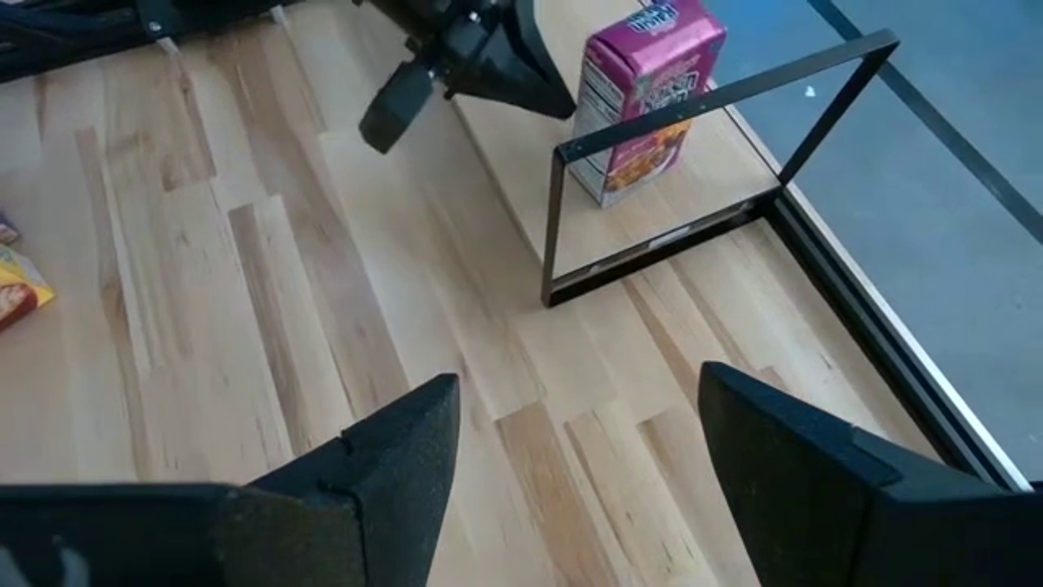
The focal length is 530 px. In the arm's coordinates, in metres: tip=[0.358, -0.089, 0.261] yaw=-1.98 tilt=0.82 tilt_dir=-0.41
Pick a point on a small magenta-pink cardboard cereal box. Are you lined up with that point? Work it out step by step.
Small magenta-pink cardboard cereal box: pixel (649, 57)
Going straight down, the gripper lands at: (547, 500)
Gap right in the picture ≈ 0.051 m
Gap up in the picture ≈ 0.209 m
Picture right, in the arm's axes = (cos(yaw), sin(yaw)) = (cos(-1.98), sin(-1.98)) = (-0.398, -0.917)
Picture up, in the arm's axes = (-sin(yaw), cos(yaw)) = (0.917, -0.398)
Move = gap right × picture right + gap up × picture up = 0.051 × (-0.398, -0.917) + 0.209 × (0.917, -0.398) = (0.171, -0.130) m
New position = tip + move = (0.358, -0.089) + (0.171, -0.130) = (0.529, -0.219) m
Distance to move = √(0.171² + (-0.130)²) = 0.215 m
Lined up (within 0.02 m)? 0.215 ≥ 0.02, so no
